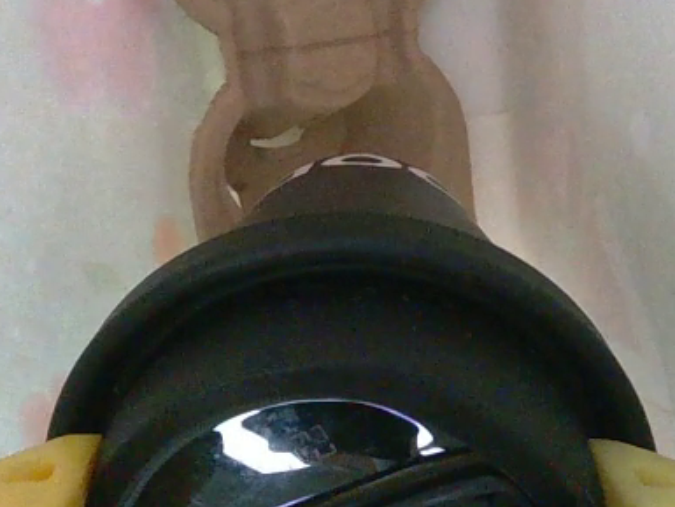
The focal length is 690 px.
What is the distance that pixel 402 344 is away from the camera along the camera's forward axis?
77 millimetres

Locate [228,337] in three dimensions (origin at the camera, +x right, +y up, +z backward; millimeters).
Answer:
(-13, -10, -82)

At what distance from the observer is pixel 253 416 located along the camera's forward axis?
78 millimetres

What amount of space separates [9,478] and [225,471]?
0.083 feet

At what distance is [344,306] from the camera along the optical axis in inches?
3.25

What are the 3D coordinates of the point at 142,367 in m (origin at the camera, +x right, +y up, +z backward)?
(-0.025, -0.015, -0.090)

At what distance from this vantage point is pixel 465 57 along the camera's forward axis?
0.816 ft

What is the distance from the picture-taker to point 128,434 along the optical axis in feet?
0.260

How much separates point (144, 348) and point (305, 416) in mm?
26

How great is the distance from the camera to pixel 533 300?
8.6 centimetres

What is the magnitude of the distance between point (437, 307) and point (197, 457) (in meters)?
0.033

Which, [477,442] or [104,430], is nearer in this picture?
[477,442]

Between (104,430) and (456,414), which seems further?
(104,430)

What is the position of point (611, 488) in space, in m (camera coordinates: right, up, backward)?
(0.033, -0.028, -0.084)

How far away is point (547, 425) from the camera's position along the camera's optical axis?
0.078 metres

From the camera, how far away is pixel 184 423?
7.7cm

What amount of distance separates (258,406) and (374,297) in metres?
0.019

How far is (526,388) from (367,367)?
2.0cm

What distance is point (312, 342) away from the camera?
0.077 m
